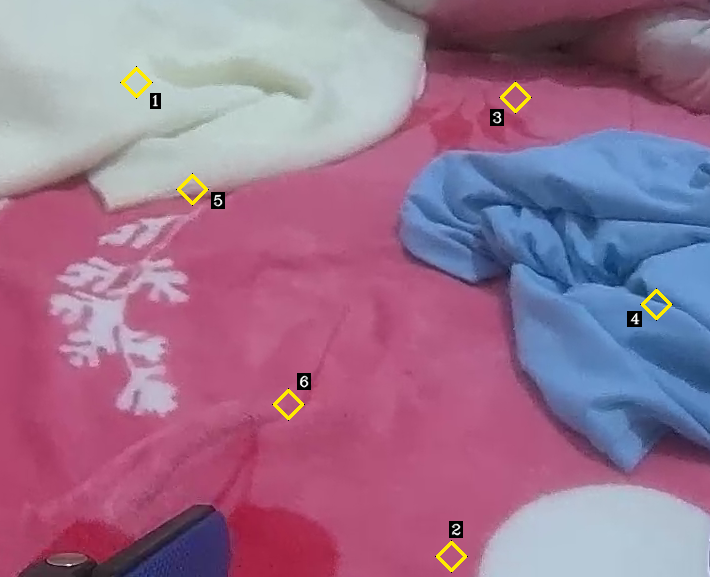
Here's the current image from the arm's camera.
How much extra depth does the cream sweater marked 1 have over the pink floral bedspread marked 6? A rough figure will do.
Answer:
21cm
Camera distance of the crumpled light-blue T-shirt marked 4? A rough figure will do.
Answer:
30cm
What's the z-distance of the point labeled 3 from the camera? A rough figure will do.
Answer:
64cm
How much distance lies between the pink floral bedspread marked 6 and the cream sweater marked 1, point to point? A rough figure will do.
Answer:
32cm
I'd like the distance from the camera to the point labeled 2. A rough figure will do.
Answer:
25cm
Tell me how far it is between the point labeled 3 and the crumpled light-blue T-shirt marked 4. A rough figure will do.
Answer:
39cm
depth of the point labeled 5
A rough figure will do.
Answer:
47cm
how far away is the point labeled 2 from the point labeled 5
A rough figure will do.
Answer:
30cm
